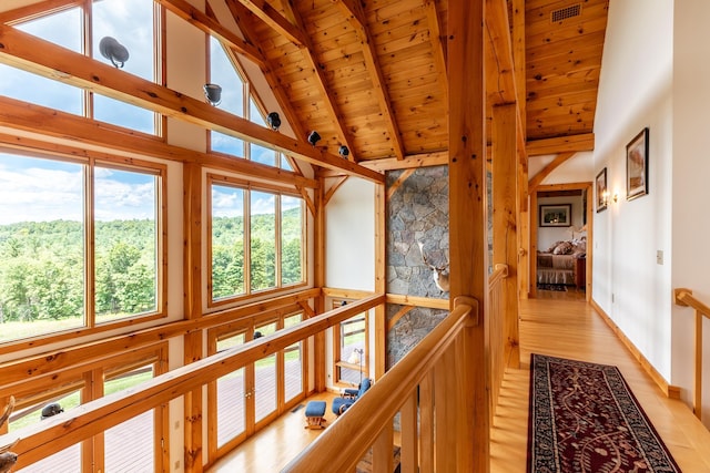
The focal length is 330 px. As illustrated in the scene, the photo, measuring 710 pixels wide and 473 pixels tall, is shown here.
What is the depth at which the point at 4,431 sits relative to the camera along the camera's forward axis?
3.08 meters

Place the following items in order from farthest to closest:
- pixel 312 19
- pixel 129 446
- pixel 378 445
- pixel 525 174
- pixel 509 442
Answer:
pixel 525 174 > pixel 312 19 > pixel 129 446 > pixel 509 442 > pixel 378 445

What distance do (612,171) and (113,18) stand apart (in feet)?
21.6

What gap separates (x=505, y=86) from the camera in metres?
2.68

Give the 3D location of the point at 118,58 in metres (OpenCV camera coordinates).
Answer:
(-1.79, -1.35, 2.47)

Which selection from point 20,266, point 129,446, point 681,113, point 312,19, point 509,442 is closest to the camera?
point 509,442

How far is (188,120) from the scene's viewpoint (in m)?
2.72

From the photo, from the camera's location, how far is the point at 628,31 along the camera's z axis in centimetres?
354

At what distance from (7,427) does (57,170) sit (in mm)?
2570

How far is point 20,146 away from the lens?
10.5 feet

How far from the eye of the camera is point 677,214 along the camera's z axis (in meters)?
2.50

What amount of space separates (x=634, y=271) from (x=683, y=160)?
146cm

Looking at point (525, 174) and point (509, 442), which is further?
point (525, 174)

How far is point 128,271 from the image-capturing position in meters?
4.08

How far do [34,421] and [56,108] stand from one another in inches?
126

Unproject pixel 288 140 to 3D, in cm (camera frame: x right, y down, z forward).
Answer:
(-76, -111, 377)

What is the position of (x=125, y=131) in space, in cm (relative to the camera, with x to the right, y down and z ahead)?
(-270, -124, 386)

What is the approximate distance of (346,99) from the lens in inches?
219

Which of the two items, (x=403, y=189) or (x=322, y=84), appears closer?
(x=322, y=84)

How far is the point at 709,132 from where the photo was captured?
2432mm

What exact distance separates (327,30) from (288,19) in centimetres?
56

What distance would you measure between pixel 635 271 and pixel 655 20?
2369 mm

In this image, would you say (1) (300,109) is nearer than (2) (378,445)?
No
